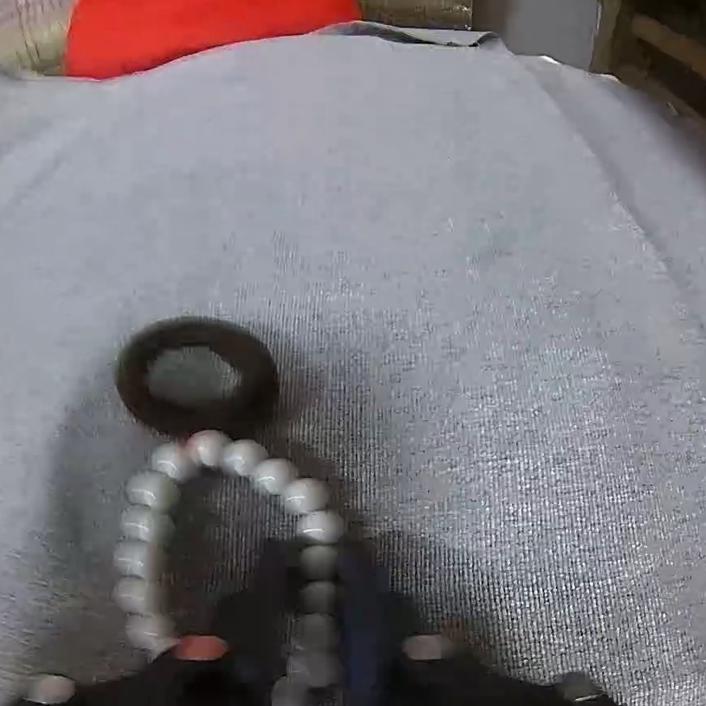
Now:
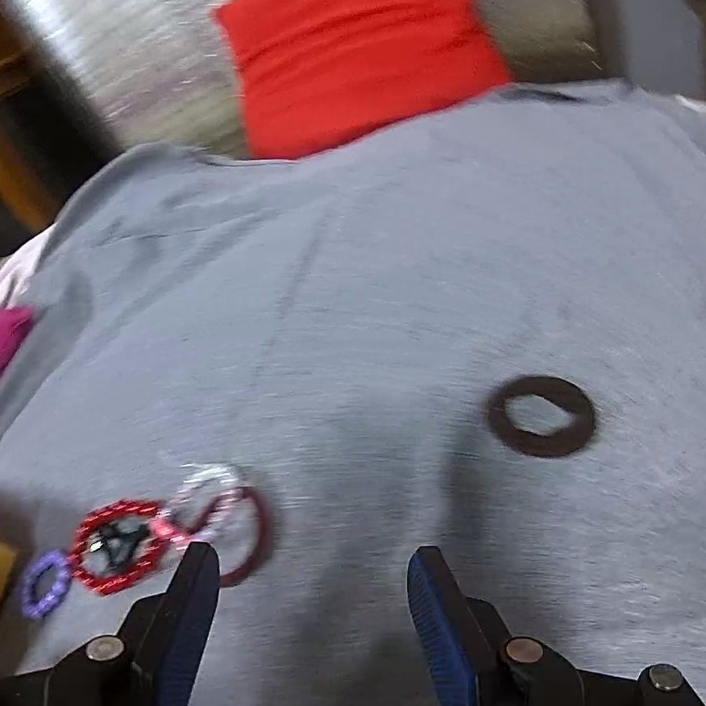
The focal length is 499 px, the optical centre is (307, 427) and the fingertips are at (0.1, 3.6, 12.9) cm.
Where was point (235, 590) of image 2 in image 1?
out of view
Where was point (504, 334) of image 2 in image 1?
[195, 265]
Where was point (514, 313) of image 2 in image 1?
[219, 242]
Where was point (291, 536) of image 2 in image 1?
out of view
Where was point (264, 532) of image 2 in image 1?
out of view
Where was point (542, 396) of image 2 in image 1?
[212, 350]
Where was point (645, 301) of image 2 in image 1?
[407, 238]
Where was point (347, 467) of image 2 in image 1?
out of view
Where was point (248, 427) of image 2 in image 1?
out of view
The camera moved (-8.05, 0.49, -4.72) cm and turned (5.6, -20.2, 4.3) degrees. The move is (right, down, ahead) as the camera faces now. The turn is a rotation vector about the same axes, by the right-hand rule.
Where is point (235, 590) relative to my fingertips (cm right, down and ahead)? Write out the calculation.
Same point in image 1: out of view, so can't triangulate
Depth by eye ≈ 21.5 cm
Right of the camera ≈ -3.2 cm
Down from the camera ≈ 7.4 cm
Offset = (right, down, depth) − fingertips = (-3.2, 7.4, 21.5) − (0.1, 3.6, 12.9) = (-3.3, 3.8, 8.6) cm
Between the fingers? no
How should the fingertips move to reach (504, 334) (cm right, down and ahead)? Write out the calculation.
Same point in image 1: (195, 265)
Lens distortion: too large to triangulate
Depth by eye ≈ 23.3 cm
Right of the camera ≈ 9.9 cm
Down from the camera ≈ -4.7 cm
Offset = (right, down, depth) − fingertips = (9.9, -4.7, 23.3) − (0.1, 3.6, 12.9) = (9.8, -8.3, 10.4) cm
Between the fingers? no
